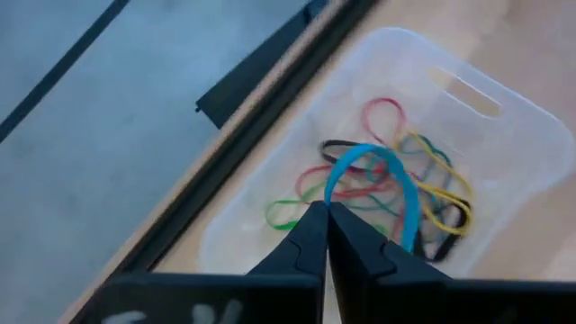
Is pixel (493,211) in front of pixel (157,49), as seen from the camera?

yep

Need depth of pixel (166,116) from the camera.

approximately 92.8 cm

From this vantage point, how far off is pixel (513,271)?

approximately 21.7 cm

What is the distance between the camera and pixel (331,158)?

approximately 24.2 cm

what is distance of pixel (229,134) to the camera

approximately 25.3 cm

